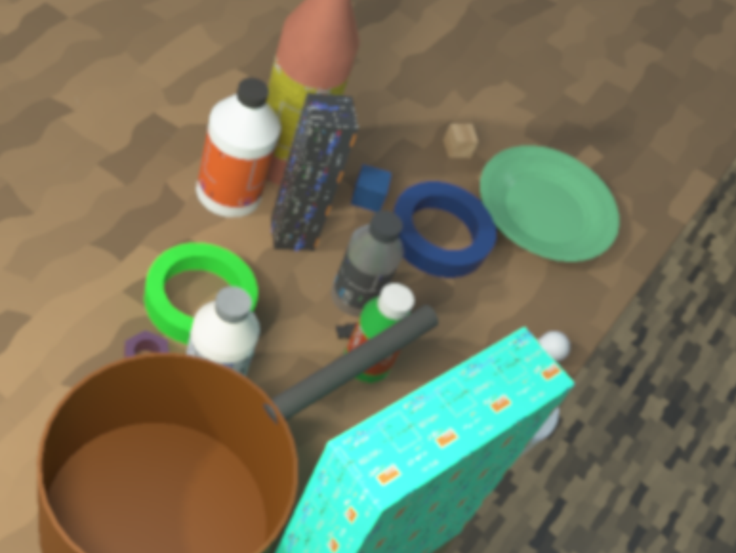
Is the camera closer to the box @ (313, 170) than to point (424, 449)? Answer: Nope.
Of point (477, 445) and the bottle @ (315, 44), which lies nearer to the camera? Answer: point (477, 445)
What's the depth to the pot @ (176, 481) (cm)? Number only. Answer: 97.9
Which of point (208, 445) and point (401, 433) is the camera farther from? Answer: point (208, 445)
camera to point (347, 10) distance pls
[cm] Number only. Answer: 105.7
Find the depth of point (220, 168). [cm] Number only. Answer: 111.9
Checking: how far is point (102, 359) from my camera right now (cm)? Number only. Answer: 103.6
